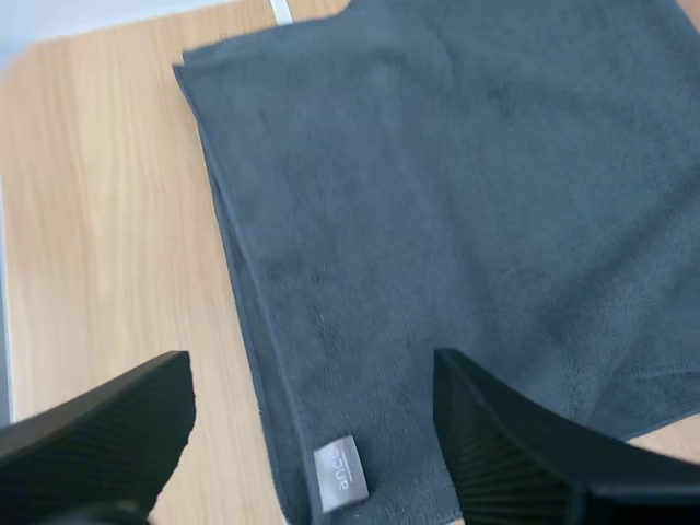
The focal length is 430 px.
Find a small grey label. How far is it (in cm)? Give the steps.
Location: (337, 474)
Edges: (318, 479), (362, 467)
Size in the image = sqrt((362 - 318)**2 + (479 - 467)**2) = 46 px
Actual size ~ 2.7 cm
Distance from the camera = focal length * actual size / size in the image = 430 * 2.7 / 46 = 25.2 cm
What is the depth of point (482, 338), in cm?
27.2
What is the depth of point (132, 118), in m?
0.330
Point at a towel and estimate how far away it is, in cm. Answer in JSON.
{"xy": [459, 219], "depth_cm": 29.7}
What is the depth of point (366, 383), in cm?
26.9
